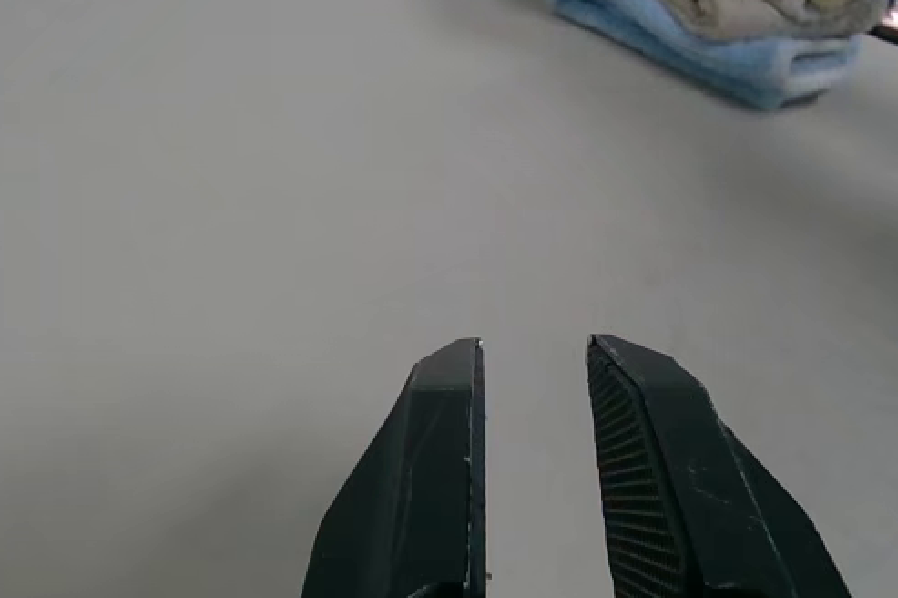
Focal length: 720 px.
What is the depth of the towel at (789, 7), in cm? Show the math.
Actual size ~ 12.2 cm
Endpoints: (669, 9), (886, 7)
Size in the image = sqrt((886 - 669)**2 + (9 - 7)**2) = 217 px
Depth = focal length * actual size / size in the image = 720 * 12.2 / 217 = 40.5 cm
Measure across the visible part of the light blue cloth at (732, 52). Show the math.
Actual size ~ 17.2 cm
Endpoints: (553, 4), (840, 81)
Size in the image = sqrt((840 - 553)**2 + (81 - 4)**2) = 297 px
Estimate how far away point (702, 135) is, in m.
0.344
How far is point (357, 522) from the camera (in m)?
0.065
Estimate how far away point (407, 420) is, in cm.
7.4
